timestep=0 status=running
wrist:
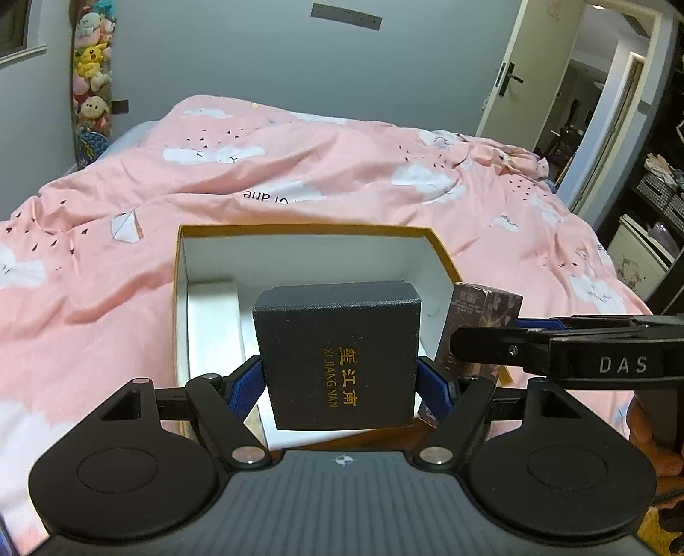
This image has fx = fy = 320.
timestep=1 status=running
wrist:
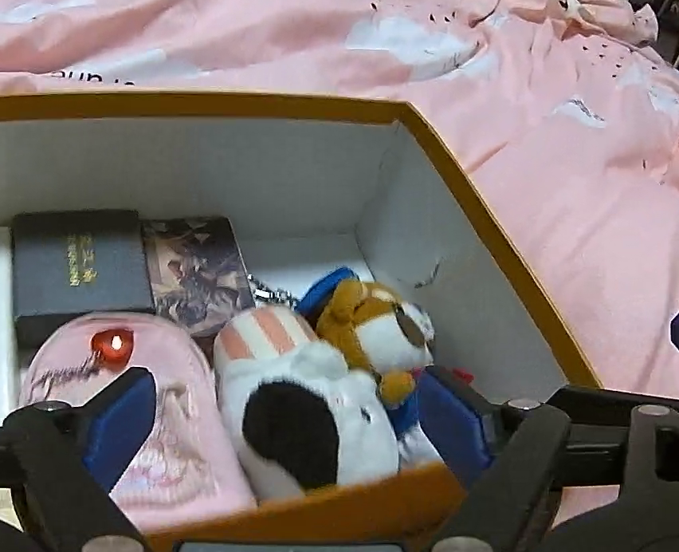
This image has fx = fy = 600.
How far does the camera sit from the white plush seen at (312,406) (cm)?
Seen from the camera, the white plush seen at (312,406) lies at a depth of 22.2 cm.

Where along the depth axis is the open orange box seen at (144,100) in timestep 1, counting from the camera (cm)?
Looking through the camera, the open orange box seen at (144,100) in timestep 1 is about 27.8 cm away.

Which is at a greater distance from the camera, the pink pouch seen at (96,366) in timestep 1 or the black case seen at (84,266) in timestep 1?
Depth comparison of the pink pouch seen at (96,366) in timestep 1 and the black case seen at (84,266) in timestep 1: the farther is the black case.

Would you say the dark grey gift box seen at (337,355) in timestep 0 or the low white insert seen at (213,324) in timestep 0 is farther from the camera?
Between the dark grey gift box seen at (337,355) in timestep 0 and the low white insert seen at (213,324) in timestep 0, the object deeper in the scene is the low white insert.

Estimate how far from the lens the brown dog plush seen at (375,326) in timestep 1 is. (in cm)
The brown dog plush seen at (375,326) in timestep 1 is at a depth of 29.3 cm.

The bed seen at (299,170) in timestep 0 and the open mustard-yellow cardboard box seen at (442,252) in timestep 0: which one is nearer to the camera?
Of the open mustard-yellow cardboard box seen at (442,252) in timestep 0 and the bed seen at (299,170) in timestep 0, the one nearer the lens is the open mustard-yellow cardboard box.

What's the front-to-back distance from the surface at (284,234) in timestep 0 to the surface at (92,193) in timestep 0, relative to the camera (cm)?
Subtracting the depth of the surface at (284,234) in timestep 0 from that of the surface at (92,193) in timestep 0 gives 8.0 cm.

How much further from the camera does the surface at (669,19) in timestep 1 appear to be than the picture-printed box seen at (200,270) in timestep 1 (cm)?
The distance from the camera to the surface at (669,19) in timestep 1 exceeds that to the picture-printed box seen at (200,270) in timestep 1 by 350.0 cm.

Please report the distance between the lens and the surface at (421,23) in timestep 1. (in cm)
The camera sees the surface at (421,23) in timestep 1 at a depth of 73.2 cm.

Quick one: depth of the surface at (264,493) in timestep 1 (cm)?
The range from the camera to the surface at (264,493) in timestep 1 is 21.6 cm.

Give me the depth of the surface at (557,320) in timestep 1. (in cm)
Seen from the camera, the surface at (557,320) in timestep 1 lies at a depth of 25.8 cm.

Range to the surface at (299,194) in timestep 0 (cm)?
The surface at (299,194) in timestep 0 is at a depth of 56.1 cm.

